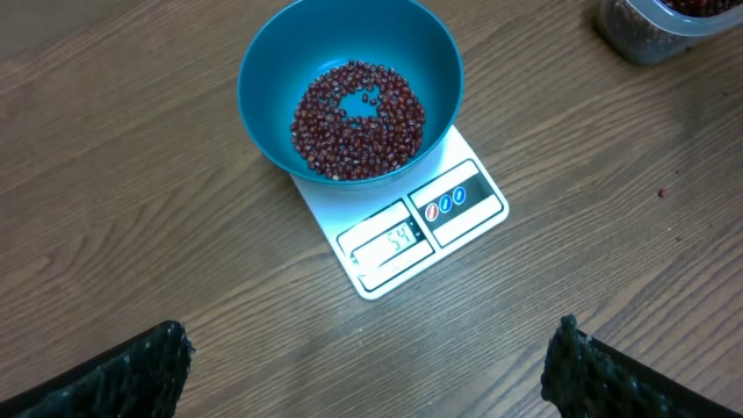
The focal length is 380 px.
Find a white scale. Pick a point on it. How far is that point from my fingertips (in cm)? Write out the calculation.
Where the fingertips would meet: pixel (368, 343), depth ≈ 9.5 cm
White scale: pixel (396, 225), depth ≈ 32.6 cm
Ahead = object depth − fingertip depth = 32.6 − 9.5 = 23.1 cm
Right of the fingertips ≈ 2.1 cm
Down from the fingertips ≈ -2.0 cm
Total distance = √(ahead² + right² + down²) = √(23.1² + 2.1² + (-2.0)²) = 23.3 cm
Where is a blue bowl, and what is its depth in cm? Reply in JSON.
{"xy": [323, 33], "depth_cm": 32.3}
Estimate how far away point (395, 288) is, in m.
0.33
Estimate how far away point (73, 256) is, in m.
0.36
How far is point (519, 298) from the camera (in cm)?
32.2
